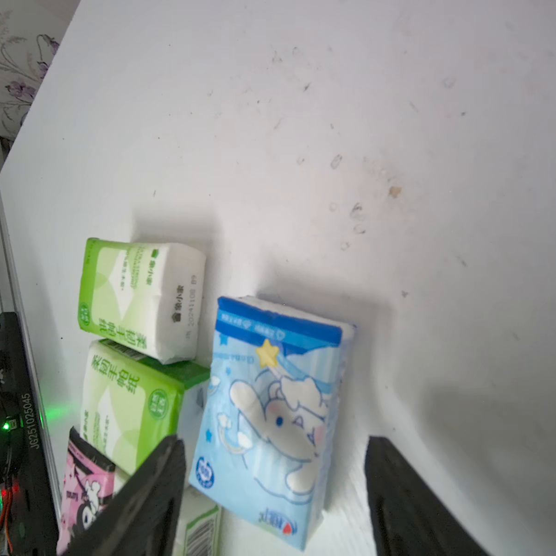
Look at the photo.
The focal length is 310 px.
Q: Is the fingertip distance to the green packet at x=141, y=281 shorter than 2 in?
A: no
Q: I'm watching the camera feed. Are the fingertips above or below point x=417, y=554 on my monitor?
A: above
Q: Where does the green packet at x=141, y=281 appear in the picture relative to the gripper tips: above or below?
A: above
